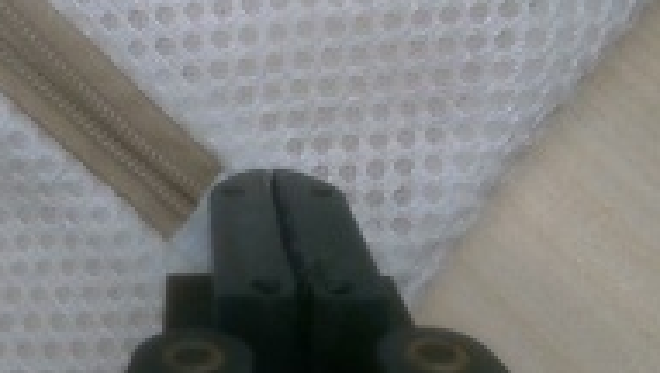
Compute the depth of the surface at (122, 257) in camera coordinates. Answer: It's 10 centimeters away.
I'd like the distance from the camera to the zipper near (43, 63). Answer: It's about 11 centimeters away.
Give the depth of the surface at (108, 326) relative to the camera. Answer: It's 9 centimeters away.
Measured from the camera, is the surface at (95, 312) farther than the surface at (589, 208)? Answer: No.
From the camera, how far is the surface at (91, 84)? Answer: That's 11 centimeters.
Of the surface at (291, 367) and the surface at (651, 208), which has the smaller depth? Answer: the surface at (291, 367)
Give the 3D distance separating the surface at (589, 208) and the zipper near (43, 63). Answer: I get 8 centimeters.
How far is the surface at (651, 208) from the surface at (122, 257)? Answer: It comes to 8 centimeters.
